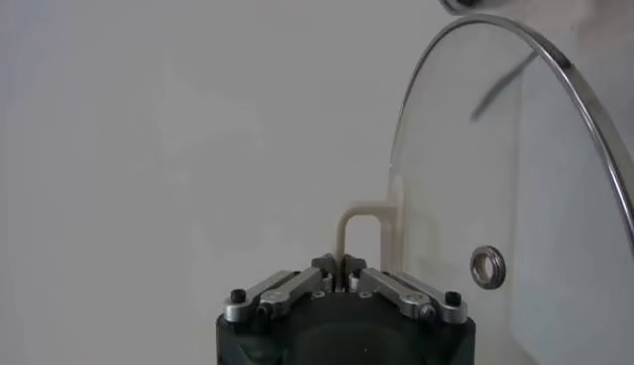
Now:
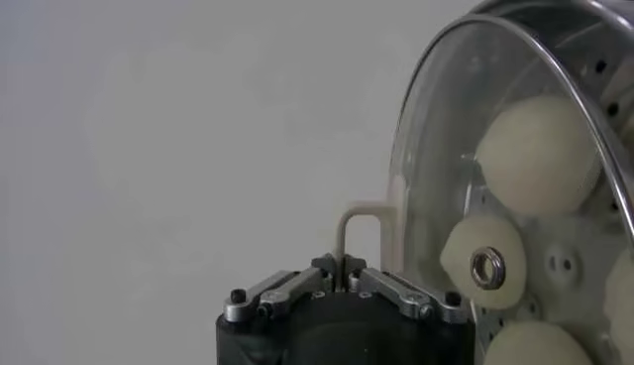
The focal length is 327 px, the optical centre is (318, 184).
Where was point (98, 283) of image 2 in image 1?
[132, 70]
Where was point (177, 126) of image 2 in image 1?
out of view
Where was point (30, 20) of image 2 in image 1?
out of view
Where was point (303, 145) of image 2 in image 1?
out of view
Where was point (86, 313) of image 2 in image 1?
[124, 99]
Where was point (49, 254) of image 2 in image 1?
[84, 46]
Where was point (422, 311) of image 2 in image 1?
on the gripper
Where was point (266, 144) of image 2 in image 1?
out of view
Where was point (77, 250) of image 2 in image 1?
[110, 40]
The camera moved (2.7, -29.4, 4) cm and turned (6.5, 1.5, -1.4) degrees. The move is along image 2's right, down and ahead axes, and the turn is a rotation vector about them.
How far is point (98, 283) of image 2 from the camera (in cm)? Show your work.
Match in image 1: (132, 70)
Lens distortion: small
Without the rotation = (132, 70) rotated by (-6.5, -1.5, 1.4) degrees = (129, 104)
Disparity in y = 104 - 283 = -179 px
Pixels from centre = 104 - 184 = -80 px
Depth = (focal length * move down - pixels from centre * move ahead) / disparity = (327 * (-29.4) - (-80) * 4) / (-179) = (-9613.8 - (-320)) / (-179) = -9293.8 / (-179) = 51.9 cm
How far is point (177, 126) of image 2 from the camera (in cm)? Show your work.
Match in image 1: out of view, so can't triangulate
Estimated depth: about 52.4 cm
